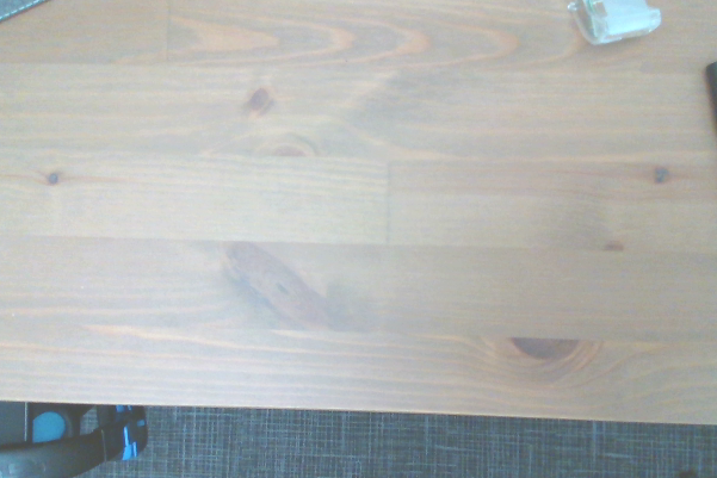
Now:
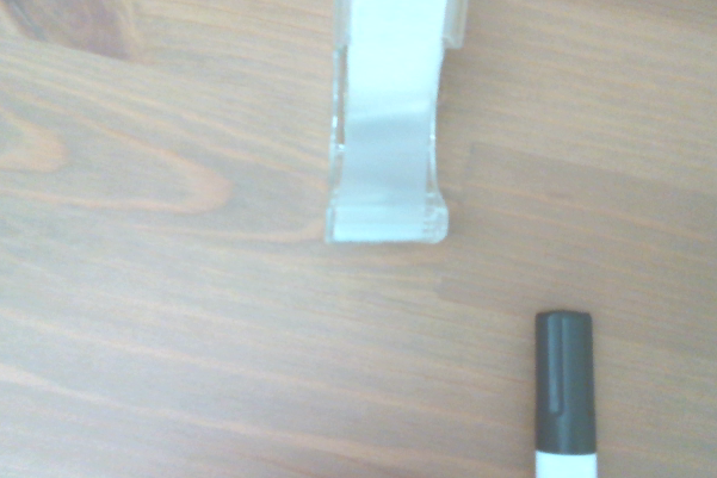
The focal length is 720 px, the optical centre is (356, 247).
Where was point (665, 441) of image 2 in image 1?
out of view
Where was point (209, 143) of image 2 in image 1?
[501, 18]
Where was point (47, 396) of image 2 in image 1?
[451, 163]
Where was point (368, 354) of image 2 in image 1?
[610, 109]
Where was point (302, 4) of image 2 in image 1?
out of view
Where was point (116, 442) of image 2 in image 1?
[491, 178]
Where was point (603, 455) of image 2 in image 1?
out of view
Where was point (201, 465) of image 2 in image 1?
[537, 181]
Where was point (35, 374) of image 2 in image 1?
[442, 154]
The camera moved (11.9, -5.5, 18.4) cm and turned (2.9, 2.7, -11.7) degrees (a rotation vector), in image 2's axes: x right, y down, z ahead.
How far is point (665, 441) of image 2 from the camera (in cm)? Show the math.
Match in image 1: out of view, so can't triangulate
Depth by eye ≈ 19.6 cm
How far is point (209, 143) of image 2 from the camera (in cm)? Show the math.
Match in image 1: (501, 18)
Lens distortion: small
With the camera's turn undone = (501, 18) rotated by (-2.9, -2.7, 11.7) degrees = (503, 89)
Disparity in x = 503 − 209 = 294 px
Pixels from centre = 503 − 356 = 147 px
Depth = (focal length × move right − pixels from centre × move ahead) ÷ disparity = (720 × 11.9 − 147 × 18.4) ÷ 294 = (8568 − 2704.8) ÷ 294 = 5863.2 ÷ 294 = 19.9 cm
